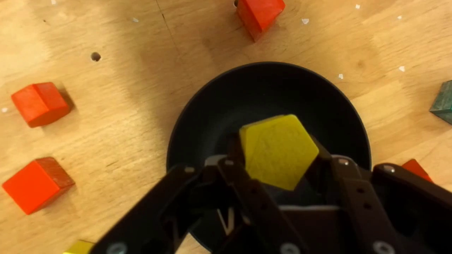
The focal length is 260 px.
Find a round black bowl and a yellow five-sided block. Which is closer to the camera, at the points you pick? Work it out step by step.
Round black bowl: pixel (264, 84), depth ≈ 23.5 cm
Yellow five-sided block: pixel (280, 151), depth ≈ 14.3 cm
Compare the depths: 14.3 < 23.5
Closer to the camera: yellow five-sided block
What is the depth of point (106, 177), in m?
0.264
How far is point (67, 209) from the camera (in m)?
0.260
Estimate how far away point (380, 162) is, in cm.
28.6
